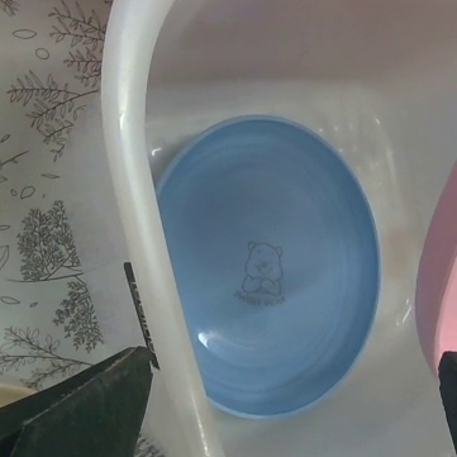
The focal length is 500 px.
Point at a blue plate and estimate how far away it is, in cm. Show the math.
Location: (266, 217)
Edges: (241, 118), (313, 404)
Size in pixels = √((313 − 241)² + (404 − 118)²) = 295 px
Physical size ≈ 20.0 cm
Depth = focal length × physical size ÷ size in pixels = 500 × 20.0 ÷ 295 = 33.9 cm
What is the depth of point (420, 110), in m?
0.405
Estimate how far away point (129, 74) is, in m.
0.143
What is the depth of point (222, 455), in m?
0.171
